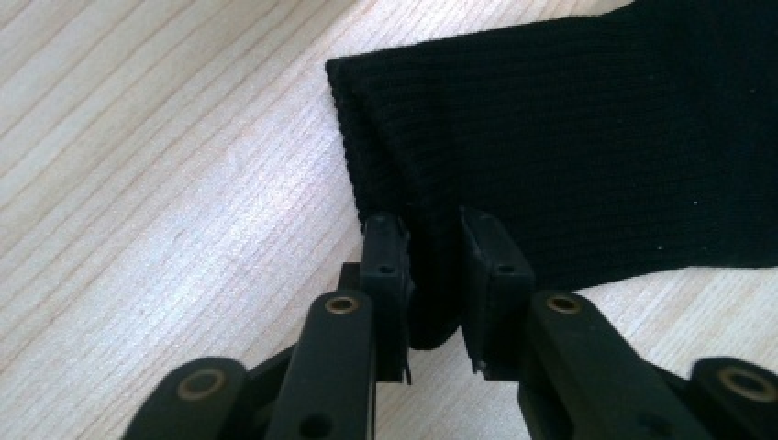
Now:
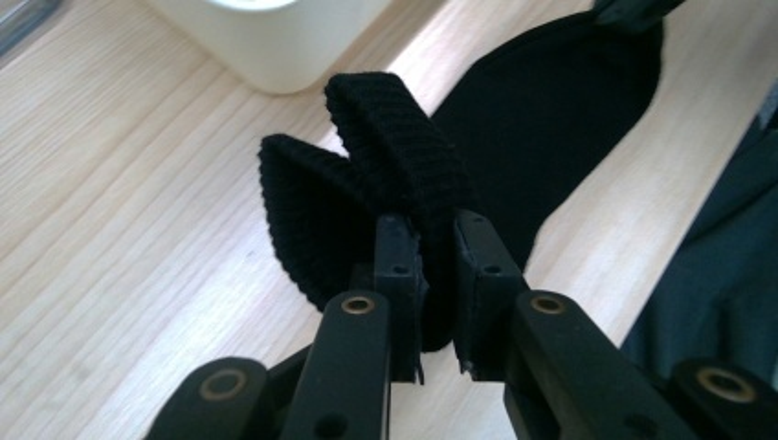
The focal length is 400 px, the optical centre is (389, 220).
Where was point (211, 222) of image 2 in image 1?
[117, 175]
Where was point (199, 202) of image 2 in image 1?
[96, 138]
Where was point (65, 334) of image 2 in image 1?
out of view
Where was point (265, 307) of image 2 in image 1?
[199, 326]
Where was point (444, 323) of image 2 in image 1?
on the gripper
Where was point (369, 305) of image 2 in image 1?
on the gripper
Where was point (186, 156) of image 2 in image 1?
[76, 54]
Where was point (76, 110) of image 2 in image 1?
out of view
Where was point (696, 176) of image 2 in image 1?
out of view
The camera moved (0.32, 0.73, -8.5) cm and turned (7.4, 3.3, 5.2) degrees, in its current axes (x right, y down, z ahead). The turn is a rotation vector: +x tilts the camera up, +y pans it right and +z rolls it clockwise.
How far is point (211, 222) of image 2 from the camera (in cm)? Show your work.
Same point in image 1: (117, 175)
Lens distortion: small
Corrected for the turn = (117, 175) rotated by (-7.4, -3.3, -5.2) degrees = (82, 253)
Disparity in x = 82 - 211 = -129 px
Pixels from centre = 82 - 389 = -307 px
Depth = (focal length * move right - pixels from centre * move ahead) / disparity = (400 * 0.32 - (-307) * (-8.5)) / (-129) = (128 - 2609.5) / (-129) = -2481.5 / (-129) = 19.2 cm
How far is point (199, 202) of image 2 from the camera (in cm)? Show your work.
Same point in image 1: (96, 138)
Lens distortion: small
Corrected for the turn = (96, 138) rotated by (-7.4, -3.3, -5.2) degrees = (59, 217)
Disparity in x = 59 - 199 = -140 px
Pixels from centre = 59 - 389 = -330 px
Depth = (focal length * move right - pixels from centre * move ahead) / disparity = (400 * 0.32 - (-330) * (-8.5)) / (-140) = (128 - 2805) / (-140) = -2677 / (-140) = 19.1 cm
